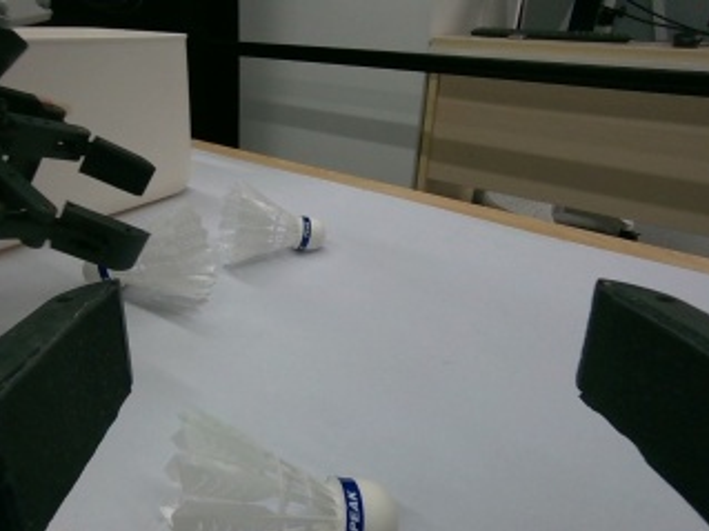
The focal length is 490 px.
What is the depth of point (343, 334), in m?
0.28
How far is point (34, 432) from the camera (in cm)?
6.2
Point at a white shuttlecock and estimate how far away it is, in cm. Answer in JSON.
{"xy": [261, 229], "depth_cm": 35.5}
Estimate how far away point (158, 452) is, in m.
0.20
